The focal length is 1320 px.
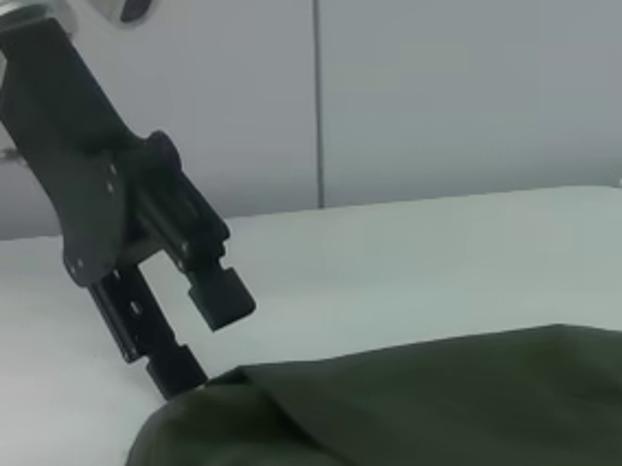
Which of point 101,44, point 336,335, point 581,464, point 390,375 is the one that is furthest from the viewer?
point 101,44

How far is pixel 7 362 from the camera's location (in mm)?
626

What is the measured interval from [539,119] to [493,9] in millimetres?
90

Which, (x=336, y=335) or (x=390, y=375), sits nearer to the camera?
(x=390, y=375)

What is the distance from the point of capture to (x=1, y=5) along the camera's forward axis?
0.55 meters

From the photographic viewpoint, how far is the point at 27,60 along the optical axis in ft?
1.79

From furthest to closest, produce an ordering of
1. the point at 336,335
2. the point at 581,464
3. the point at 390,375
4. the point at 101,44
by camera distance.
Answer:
the point at 101,44, the point at 336,335, the point at 390,375, the point at 581,464

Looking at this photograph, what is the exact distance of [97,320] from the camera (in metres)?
0.68

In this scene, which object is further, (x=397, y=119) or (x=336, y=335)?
(x=397, y=119)

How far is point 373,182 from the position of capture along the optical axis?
0.94 m

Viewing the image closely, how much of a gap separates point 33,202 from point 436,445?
0.44 metres

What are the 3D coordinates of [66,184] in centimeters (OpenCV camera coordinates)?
(-9.7, -1.9, 54.4)

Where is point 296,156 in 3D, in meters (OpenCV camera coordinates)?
(-0.010, -0.052, 0.914)

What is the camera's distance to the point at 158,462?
50.4 centimetres

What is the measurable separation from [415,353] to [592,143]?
45.2 cm

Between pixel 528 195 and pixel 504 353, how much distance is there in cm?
35.9

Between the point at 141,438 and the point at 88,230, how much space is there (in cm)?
8.8

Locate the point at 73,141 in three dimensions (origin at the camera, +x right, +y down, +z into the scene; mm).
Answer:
(-93, -36, 533)

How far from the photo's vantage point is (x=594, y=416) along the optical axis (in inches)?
20.60

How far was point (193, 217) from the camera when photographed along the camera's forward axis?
52.3 centimetres

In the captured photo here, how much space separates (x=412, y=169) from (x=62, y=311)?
1.084ft

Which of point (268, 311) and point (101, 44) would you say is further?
point (101, 44)

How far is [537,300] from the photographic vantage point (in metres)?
0.69
